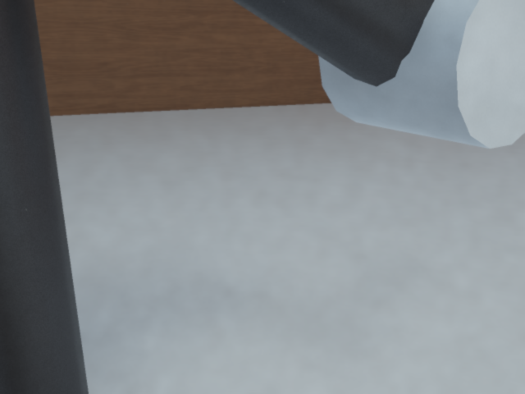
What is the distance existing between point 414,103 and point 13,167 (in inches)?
7.66

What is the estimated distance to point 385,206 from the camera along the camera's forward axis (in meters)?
1.398

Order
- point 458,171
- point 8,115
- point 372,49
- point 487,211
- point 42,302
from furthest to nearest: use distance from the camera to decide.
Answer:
point 458,171 → point 487,211 → point 372,49 → point 42,302 → point 8,115

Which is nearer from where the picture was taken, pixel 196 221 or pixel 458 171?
pixel 196 221

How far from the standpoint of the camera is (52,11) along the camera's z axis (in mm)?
2374

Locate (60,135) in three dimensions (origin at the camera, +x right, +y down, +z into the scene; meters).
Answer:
(-0.651, -0.199, 2.097)

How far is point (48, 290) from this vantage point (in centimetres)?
30.4

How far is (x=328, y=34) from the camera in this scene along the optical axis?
0.317m

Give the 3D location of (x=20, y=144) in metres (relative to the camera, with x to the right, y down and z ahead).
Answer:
(-0.104, -0.023, 0.279)

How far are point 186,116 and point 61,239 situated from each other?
7.440 ft

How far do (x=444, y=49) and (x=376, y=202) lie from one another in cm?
113.4

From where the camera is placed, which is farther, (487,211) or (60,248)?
(487,211)

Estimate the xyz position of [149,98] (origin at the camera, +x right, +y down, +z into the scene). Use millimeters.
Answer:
(-454, -398, 2625)

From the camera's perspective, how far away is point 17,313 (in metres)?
0.295

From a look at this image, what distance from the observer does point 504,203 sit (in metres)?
1.447

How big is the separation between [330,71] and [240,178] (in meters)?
1.235

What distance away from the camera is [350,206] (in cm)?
139.1

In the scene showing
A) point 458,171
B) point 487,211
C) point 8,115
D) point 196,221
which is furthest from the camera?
point 458,171

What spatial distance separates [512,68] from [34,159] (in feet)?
0.774

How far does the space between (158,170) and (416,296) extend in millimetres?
893

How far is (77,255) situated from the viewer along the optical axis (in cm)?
107.3

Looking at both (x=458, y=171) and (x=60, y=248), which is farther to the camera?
(x=458, y=171)

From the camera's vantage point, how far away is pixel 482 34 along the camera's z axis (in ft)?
1.012
